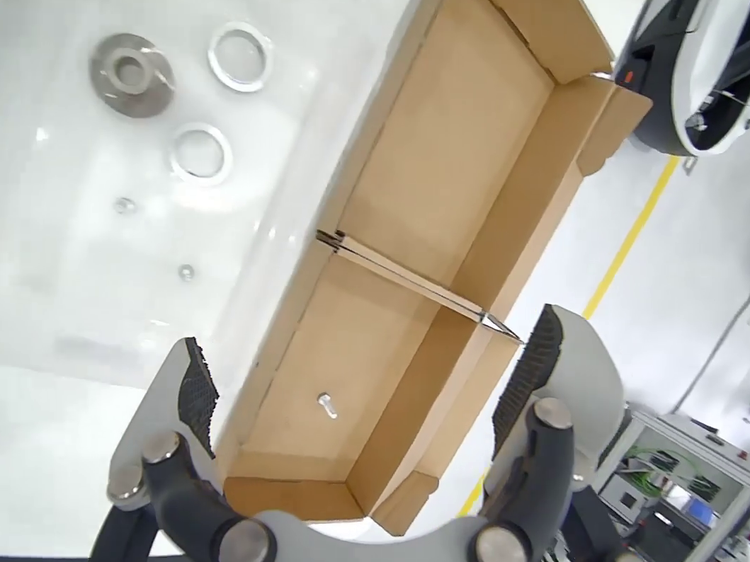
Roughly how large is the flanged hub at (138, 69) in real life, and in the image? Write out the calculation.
Actual size: about 5.5 cm
Opposite edges: (105, 103), (158, 50)
Size in pixels = sqrt((158 - 105)^2 + (103 - 50)^2) = 75 px
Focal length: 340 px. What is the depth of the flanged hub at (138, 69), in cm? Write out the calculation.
Distance from the camera = focal length * actual size / size in pixels = 340 * 5.5 / 75 = 24.9 cm
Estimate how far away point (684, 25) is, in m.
1.05
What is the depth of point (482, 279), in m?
0.43
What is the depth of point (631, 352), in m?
2.27
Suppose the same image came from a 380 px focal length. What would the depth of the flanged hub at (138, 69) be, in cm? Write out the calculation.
Distance from the camera = focal length * actual size / size in pixels = 380 * 5.5 / 75 = 27.9 cm
